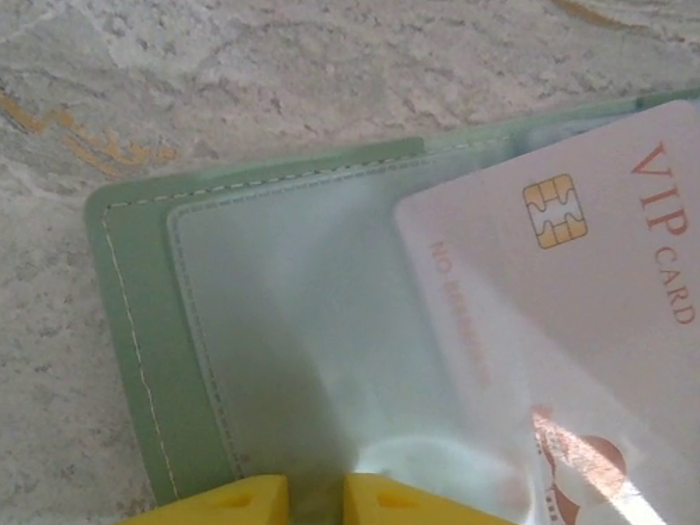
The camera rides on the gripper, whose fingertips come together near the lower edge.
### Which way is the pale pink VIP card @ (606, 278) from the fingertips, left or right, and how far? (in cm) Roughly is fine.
right 5

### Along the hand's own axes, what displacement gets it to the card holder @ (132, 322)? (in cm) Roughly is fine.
left 3, up 3, forward 1

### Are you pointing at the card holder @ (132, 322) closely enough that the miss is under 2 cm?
no

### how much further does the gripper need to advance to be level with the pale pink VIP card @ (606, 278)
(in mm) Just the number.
18

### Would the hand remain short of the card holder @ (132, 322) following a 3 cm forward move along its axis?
no

